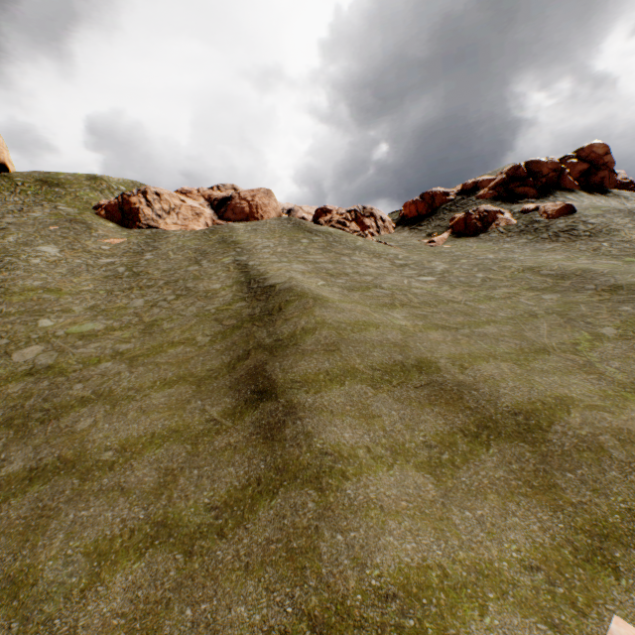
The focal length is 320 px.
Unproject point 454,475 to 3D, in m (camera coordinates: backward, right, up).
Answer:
(-8.18, 3.54, -4.08)

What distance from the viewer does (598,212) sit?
32.0 meters

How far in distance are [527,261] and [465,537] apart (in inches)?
1001

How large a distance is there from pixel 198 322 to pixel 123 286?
10.3 m

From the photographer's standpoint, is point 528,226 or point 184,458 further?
point 528,226

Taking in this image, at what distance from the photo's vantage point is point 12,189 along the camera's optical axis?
46.2 meters

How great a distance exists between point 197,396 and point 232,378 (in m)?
1.39

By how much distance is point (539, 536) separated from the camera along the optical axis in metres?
6.81

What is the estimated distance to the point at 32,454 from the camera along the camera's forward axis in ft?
32.6

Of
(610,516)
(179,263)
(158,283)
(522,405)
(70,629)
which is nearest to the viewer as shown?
(70,629)

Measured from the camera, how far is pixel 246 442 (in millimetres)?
9250

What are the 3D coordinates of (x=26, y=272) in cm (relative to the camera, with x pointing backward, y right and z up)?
(-2367, -2171, 337)

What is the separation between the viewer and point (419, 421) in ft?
32.1

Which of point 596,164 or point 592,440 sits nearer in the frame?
point 592,440

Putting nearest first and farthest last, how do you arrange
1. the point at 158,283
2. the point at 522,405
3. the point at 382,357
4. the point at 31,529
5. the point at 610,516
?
the point at 610,516 < the point at 31,529 < the point at 522,405 < the point at 382,357 < the point at 158,283

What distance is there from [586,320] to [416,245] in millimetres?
24546

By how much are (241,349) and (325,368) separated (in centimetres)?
445

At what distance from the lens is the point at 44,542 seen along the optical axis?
24.3 ft

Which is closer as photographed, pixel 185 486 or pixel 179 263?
pixel 185 486

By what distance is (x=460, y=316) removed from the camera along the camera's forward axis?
17.2 meters

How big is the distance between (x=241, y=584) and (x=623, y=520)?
321 inches

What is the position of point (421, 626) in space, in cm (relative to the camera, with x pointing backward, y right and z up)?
(-508, 166, -495)

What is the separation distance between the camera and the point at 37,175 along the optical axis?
5359cm
